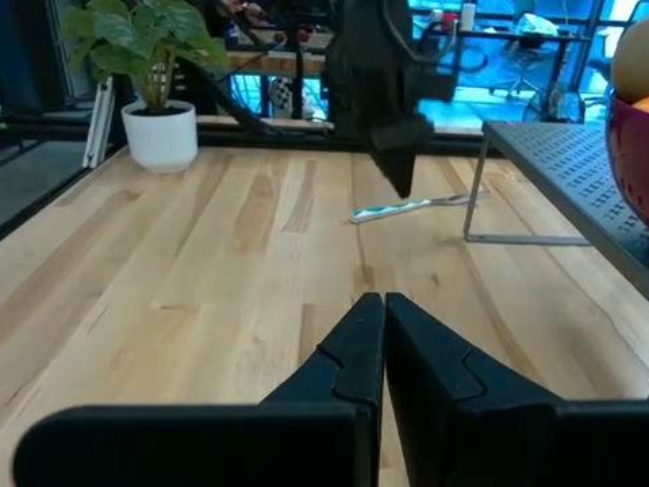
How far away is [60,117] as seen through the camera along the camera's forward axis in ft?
2.59

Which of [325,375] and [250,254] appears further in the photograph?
[250,254]

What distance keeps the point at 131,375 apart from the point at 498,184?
54.1 cm

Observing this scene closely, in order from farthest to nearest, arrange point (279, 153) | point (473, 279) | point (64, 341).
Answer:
1. point (279, 153)
2. point (473, 279)
3. point (64, 341)

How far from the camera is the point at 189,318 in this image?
0.37m

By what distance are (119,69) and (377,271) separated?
38.5cm

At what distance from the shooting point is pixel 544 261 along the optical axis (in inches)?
18.09

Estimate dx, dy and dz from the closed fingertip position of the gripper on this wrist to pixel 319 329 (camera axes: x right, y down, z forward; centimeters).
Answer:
(-2.0, 5.2, 25.5)

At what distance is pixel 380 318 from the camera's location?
88 mm

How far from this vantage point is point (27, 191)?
57.8cm

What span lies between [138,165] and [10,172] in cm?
16.7

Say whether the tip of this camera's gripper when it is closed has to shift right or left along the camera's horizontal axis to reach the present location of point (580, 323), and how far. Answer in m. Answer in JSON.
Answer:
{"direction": "right", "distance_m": 0.208}

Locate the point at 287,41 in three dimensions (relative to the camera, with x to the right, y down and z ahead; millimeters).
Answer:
(-147, -810, 1766)

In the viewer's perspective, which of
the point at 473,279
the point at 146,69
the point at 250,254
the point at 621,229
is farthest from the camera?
the point at 146,69

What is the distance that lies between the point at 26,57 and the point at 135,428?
4274 mm

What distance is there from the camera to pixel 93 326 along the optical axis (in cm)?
36.0

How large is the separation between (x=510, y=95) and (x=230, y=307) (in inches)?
166.44

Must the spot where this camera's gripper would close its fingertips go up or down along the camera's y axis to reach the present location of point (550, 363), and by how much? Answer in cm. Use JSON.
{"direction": "down", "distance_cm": 7.5}

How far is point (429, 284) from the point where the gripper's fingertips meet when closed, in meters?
0.33

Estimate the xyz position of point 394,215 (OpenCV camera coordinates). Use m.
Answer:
(0.087, -0.035, 0.544)

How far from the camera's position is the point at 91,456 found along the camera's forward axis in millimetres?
36

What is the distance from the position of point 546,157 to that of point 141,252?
390 millimetres

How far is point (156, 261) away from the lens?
0.44 meters

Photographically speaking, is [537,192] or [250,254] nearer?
[250,254]

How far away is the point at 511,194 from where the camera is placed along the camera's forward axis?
61.2 cm

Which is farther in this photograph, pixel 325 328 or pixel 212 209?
pixel 212 209

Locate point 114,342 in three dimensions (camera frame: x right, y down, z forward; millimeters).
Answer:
(-160, 76, 346)
